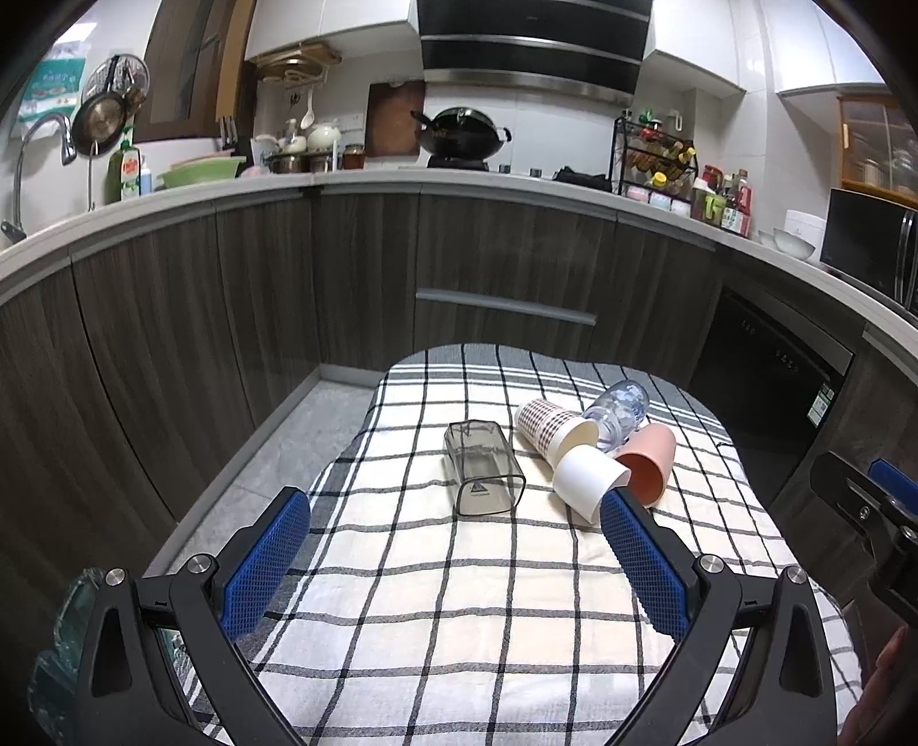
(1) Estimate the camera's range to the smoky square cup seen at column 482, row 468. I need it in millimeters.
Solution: About 319 millimeters.
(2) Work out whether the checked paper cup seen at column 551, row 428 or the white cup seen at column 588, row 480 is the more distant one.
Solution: I think the checked paper cup.
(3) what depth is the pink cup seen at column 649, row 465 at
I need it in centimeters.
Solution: The depth is 33.9 centimeters.
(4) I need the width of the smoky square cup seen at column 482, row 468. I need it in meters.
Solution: Looks like 0.064 meters.
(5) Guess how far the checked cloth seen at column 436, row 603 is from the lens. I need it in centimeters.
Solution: 25.4 centimeters from the camera.
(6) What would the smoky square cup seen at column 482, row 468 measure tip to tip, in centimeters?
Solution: close to 10.2 centimeters
